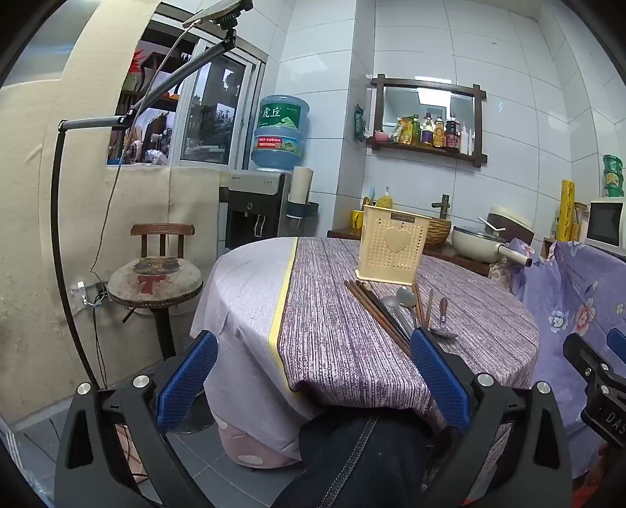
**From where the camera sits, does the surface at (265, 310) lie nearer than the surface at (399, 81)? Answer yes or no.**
yes

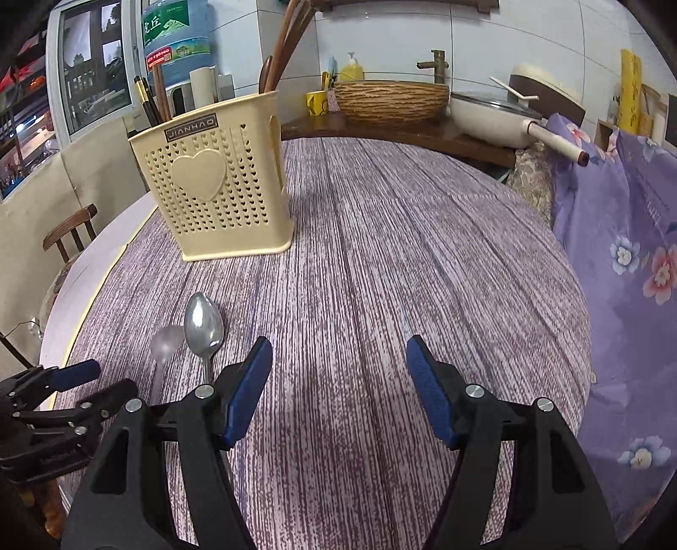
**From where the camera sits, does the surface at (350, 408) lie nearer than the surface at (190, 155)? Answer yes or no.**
yes

